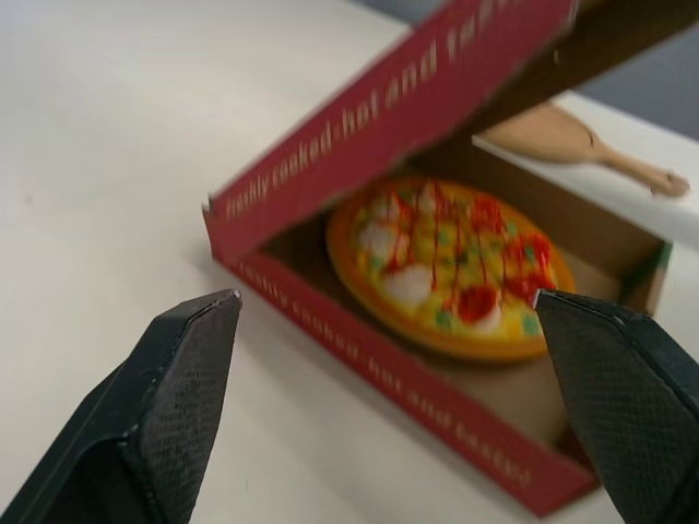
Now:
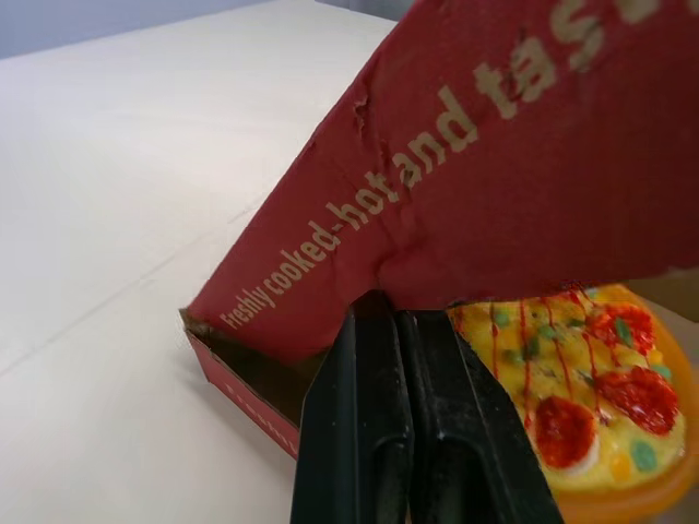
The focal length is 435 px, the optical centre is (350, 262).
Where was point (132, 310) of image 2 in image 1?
[151, 201]
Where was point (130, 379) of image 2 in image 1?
[150, 244]
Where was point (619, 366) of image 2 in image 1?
[522, 272]
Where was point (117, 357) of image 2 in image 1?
[139, 229]
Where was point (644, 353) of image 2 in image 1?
[542, 266]
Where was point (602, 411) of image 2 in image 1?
[506, 295]
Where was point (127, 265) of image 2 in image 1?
[146, 170]
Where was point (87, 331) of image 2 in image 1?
[115, 210]
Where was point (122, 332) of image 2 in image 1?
[143, 214]
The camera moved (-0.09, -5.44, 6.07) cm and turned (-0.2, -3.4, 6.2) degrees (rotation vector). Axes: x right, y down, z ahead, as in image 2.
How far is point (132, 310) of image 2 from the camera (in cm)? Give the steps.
Match in image 1: (151, 201)
Lens distortion: small
Without the rotation = (151, 201) rotated by (0.2, 3.4, -6.2) degrees = (176, 221)
Shift in y = 221 - 310 = -89 px
Pixels from centre = 221 - 262 = -41 px
Depth = (focal length * move down - pixels from centre * move ahead) / shift = (435 * (-5.44) - (-41) * 6.07) / (-89) = (-2366.4 - (-248.87)) / (-89) = -2117.53 / (-89) = 23.8 cm
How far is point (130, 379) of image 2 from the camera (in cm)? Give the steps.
Match in image 1: (150, 244)
Lens distortion: small
Without the rotation = (150, 244) rotated by (0.2, 3.4, -6.2) degrees = (180, 263)
Shift in y = 263 - 379 = -116 px
Pixels from centre = 263 - 262 = 1 px
Depth = (focal length * move down - pixels from centre * move ahead) / shift = (435 * (-5.44) - 1 * 6.07) / (-116) = (-2366.4 - 6.07) / (-116) = -2372.47 / (-116) = 20.5 cm
